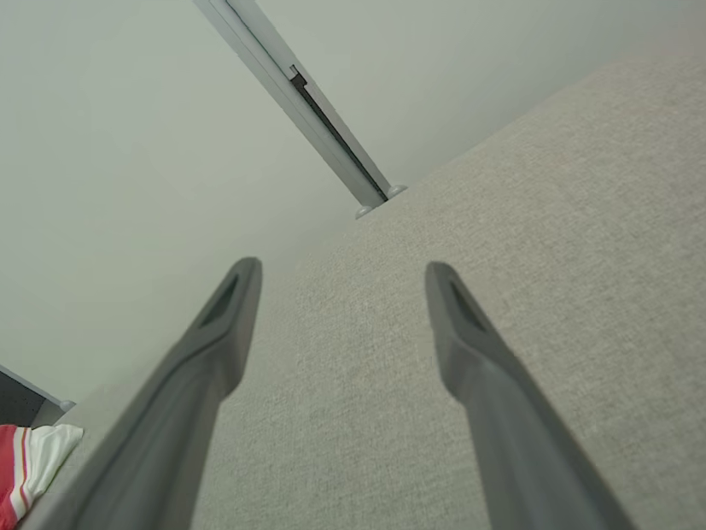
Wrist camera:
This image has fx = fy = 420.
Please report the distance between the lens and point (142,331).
Depth: 941 millimetres.

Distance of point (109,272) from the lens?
Its depth is about 846 millimetres.

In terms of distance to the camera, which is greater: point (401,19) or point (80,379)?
Point (80,379), it's more distant.

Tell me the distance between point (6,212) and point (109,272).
They're about 213 millimetres apart.

